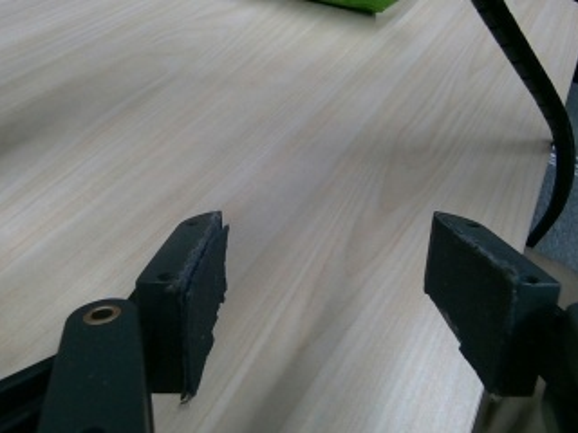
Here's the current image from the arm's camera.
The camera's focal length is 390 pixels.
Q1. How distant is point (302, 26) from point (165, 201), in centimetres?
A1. 18.8 cm

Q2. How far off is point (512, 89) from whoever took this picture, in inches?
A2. 10.9 in

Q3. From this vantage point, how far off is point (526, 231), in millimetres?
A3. 201 mm

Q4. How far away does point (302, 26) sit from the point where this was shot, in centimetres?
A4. 29.6 cm

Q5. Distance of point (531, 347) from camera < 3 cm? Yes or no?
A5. no

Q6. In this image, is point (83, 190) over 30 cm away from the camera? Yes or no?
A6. no

